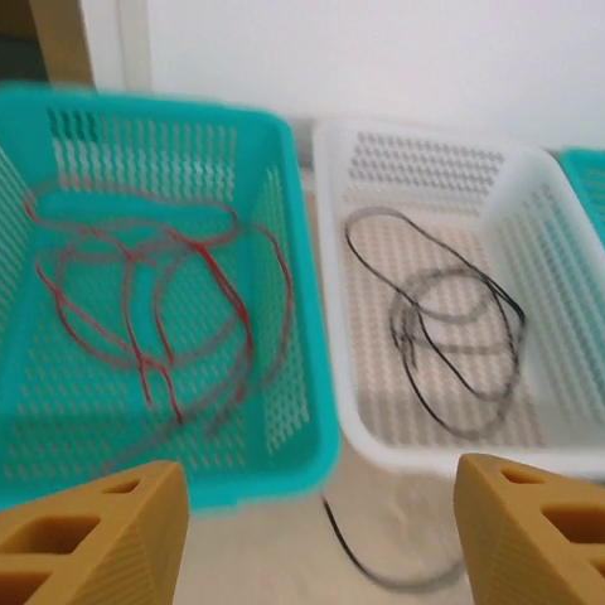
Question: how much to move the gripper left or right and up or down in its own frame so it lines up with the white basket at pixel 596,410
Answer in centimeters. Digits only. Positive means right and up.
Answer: [23.7, -19.2]

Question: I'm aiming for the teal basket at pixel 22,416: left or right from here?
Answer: left

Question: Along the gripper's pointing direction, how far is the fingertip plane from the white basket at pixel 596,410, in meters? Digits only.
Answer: 0.260

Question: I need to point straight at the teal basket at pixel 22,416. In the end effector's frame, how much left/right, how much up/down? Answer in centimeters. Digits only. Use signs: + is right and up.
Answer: [-21.8, -16.4]

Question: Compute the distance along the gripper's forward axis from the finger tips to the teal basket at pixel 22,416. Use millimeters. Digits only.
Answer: 215

